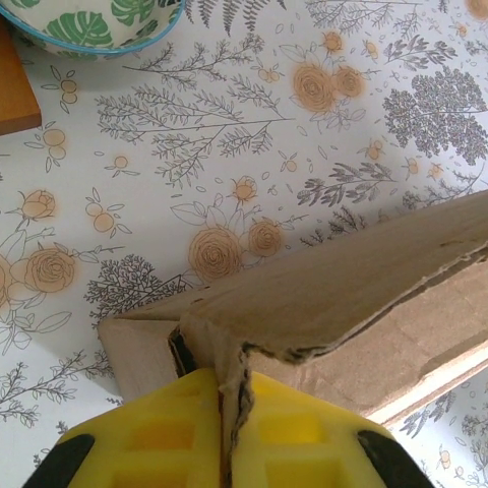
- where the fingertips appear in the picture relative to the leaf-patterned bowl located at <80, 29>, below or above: Below
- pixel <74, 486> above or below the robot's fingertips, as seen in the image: Below
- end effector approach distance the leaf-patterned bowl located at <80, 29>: 0.220 metres
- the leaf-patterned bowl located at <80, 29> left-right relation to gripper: Left
